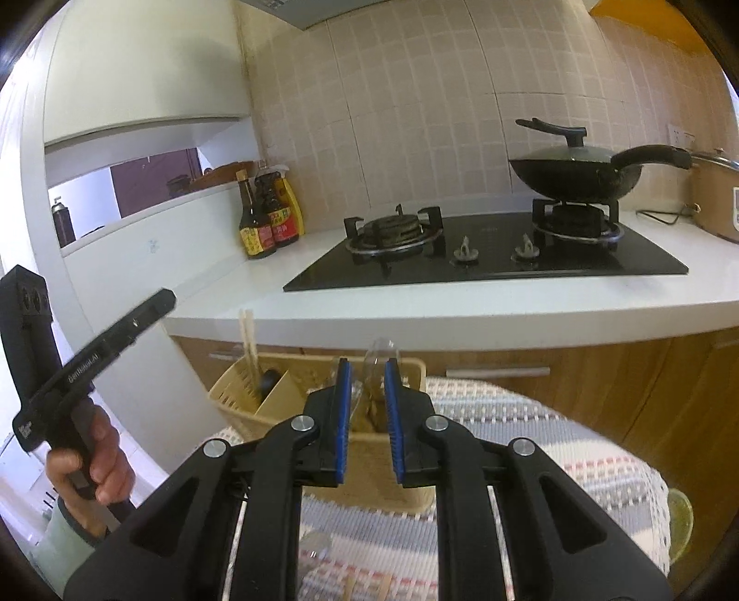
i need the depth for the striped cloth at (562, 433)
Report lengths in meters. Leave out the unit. 0.232
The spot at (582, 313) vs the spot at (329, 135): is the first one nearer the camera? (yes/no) Yes
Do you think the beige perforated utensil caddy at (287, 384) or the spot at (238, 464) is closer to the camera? spot at (238, 464)
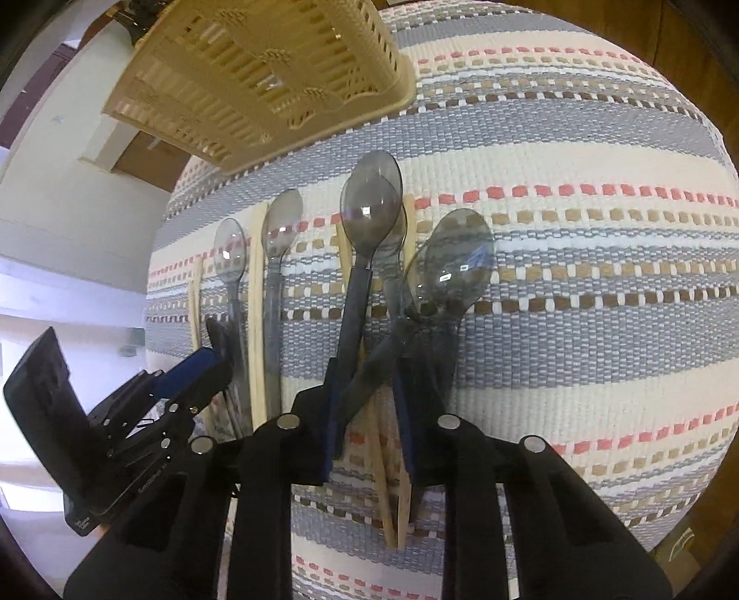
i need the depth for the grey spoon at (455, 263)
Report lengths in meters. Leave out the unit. 0.131
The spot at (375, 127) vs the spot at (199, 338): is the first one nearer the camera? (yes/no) Yes
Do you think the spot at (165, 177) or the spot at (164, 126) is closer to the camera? spot at (164, 126)
